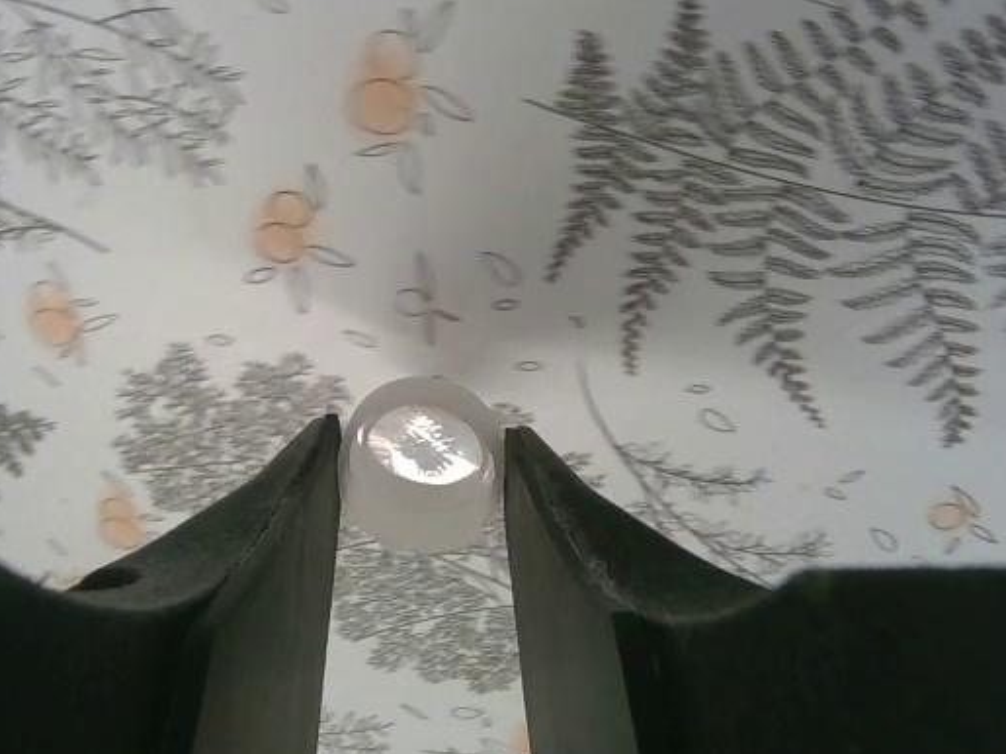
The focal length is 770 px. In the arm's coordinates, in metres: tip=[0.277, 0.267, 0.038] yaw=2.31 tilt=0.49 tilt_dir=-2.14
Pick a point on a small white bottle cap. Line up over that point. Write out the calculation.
Small white bottle cap: pixel (420, 444)
Going straight down, the gripper lands at: (422, 437)
Error right in the image ≈ 0.001 m
Error up in the image ≈ 0.003 m
Image right, in the arm's axes = (cos(yaw), sin(yaw)) = (cos(2.31), sin(2.31)) = (-0.674, 0.739)
Image up, in the arm's axes = (-sin(yaw), cos(yaw)) = (-0.739, -0.674)
Move = error right × image right + error up × image up = 0.001 × (-0.674, 0.739) + 0.003 × (-0.739, -0.674) = (-0.003, -0.001) m
New position = tip + move = (0.277, 0.267) + (-0.003, -0.001) = (0.274, 0.266) m
Distance to move = √((-0.003)² + (-0.001)²) = 0.003 m
Already lined up (within 0.02 m)? 0.003 < 0.02, so yes
